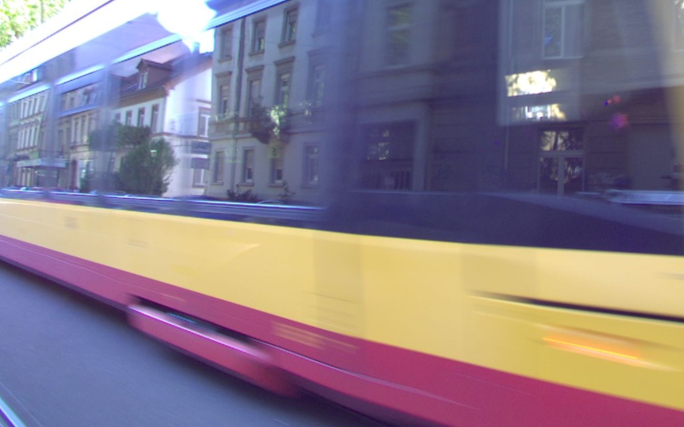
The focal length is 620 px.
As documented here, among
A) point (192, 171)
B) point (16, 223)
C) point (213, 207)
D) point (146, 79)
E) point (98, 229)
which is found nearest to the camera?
point (213, 207)

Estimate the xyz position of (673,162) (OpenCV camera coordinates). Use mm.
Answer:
(1099, -160, 1931)

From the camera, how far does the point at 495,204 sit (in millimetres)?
2365

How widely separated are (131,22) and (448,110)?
426cm

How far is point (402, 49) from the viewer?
18.8 ft

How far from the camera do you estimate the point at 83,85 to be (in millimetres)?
6337

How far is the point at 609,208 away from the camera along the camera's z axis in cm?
203

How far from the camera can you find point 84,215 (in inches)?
243

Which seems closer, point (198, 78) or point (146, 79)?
point (146, 79)

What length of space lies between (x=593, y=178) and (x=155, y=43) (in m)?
3.86

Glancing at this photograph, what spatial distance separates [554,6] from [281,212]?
5.96ft

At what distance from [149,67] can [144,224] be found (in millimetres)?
1189

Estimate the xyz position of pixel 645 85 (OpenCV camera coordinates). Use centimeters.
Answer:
(103, -42, 198)

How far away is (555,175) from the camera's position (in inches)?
85.5

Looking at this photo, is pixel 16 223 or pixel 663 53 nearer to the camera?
pixel 663 53

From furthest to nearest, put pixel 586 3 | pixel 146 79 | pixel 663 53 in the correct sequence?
1. pixel 146 79
2. pixel 586 3
3. pixel 663 53

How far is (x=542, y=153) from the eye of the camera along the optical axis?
224 cm

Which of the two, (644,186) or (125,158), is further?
(125,158)

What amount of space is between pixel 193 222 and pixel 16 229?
5.01 m

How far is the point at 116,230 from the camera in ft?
18.2

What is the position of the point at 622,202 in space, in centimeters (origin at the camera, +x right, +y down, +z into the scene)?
(96, -4, 203)

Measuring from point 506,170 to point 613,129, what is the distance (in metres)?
0.44

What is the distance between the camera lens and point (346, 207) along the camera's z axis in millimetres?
3057
